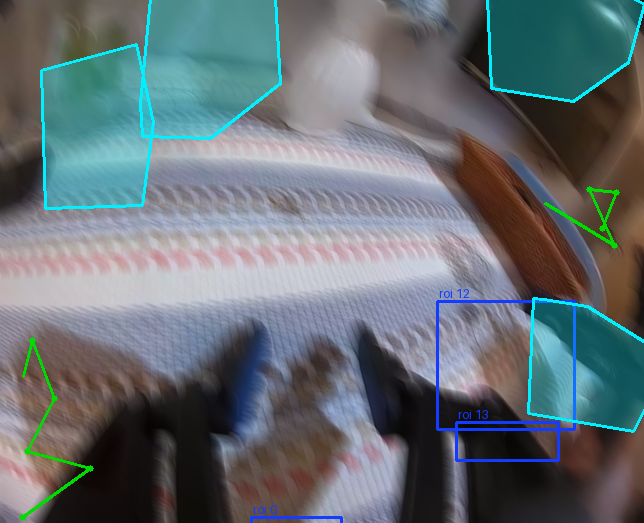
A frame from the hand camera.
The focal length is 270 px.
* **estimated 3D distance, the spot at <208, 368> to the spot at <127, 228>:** 10 centimeters.
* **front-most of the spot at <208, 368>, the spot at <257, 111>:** The spot at <208, 368>.
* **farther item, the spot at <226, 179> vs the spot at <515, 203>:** The spot at <515, 203>.
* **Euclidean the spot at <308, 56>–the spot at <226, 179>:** 15 centimeters.
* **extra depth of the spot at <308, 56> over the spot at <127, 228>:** 7 centimeters.
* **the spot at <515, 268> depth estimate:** 28 centimeters.
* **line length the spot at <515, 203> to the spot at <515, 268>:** 8 centimeters.
